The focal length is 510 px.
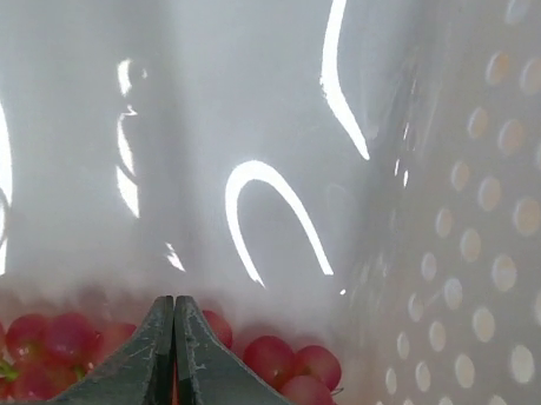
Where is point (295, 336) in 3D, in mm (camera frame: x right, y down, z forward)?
(9, 52, 199)

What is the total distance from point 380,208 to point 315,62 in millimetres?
55

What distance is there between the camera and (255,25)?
159 millimetres

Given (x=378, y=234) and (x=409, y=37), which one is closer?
(x=409, y=37)

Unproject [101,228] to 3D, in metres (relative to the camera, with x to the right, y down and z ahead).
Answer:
(-0.061, 0.009, 0.176)

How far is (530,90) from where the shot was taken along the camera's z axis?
0.455 ft

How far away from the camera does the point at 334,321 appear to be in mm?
199

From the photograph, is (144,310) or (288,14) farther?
(144,310)

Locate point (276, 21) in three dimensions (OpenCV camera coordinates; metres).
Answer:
(0.001, -0.055, 0.160)

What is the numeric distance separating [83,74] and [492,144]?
0.399 feet

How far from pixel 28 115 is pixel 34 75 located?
1.3cm

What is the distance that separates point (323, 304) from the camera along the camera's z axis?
196 mm

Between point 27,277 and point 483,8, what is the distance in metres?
0.17

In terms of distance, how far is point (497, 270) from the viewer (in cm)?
13.9

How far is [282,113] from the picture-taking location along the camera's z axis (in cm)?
17.0

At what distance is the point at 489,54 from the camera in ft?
0.51

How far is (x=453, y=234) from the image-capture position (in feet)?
0.52

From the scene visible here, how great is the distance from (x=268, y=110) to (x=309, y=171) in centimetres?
2.5

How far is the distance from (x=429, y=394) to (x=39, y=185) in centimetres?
14.3

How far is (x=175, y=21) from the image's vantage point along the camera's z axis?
15.6 cm
